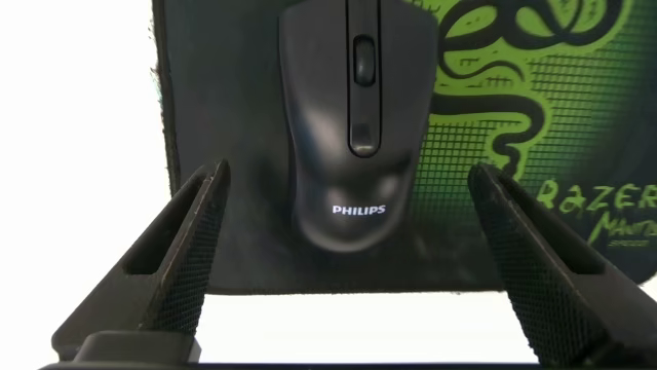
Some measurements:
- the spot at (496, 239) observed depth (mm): 107
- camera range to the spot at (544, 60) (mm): 146
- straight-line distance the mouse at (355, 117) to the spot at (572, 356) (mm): 82
